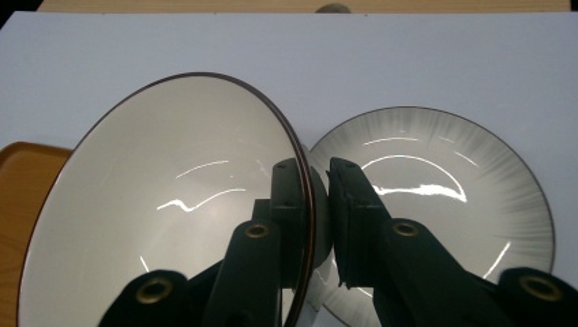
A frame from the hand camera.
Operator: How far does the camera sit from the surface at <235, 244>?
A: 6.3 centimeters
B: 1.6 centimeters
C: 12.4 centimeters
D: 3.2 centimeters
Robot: A
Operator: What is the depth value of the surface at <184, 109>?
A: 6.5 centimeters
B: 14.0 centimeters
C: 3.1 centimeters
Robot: B
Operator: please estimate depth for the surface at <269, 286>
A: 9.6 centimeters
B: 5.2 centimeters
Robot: B
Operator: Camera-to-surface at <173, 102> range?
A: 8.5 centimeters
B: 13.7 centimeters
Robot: B
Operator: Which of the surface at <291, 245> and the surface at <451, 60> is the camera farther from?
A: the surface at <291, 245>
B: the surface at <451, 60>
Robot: B
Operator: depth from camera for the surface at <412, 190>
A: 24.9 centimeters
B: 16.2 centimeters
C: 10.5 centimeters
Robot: A
